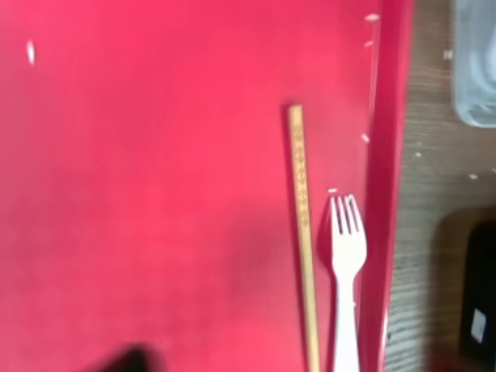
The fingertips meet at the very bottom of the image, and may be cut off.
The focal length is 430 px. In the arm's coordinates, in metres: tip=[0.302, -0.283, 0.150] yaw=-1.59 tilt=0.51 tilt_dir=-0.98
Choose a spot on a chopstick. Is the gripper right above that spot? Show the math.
Chopstick: pixel (304, 266)
Spot straight below the gripper: (176, 232)
Gap right in the image ≈ 0.077 m
Gap up in the image ≈ -0.028 m
Image right, in the arm's axes = (cos(yaw), sin(yaw)) = (cos(-1.59), sin(-1.59)) = (-0.019, -1.000)
Image up, in the arm's axes = (-sin(yaw), cos(yaw)) = (1.000, -0.019)
Move = gap right × image right + gap up × image up = 0.077 × (-0.019, -1.000) + (-0.028) × (1.000, -0.019) = (-0.029, -0.076) m
New position = tip + move = (0.302, -0.283) + (-0.029, -0.076) = (0.273, -0.359) m
Distance to move = √((-0.029)² + (-0.076)²) = 0.081 m
Lined up (within 0.02 m)? 0.081 ≥ 0.02, so no
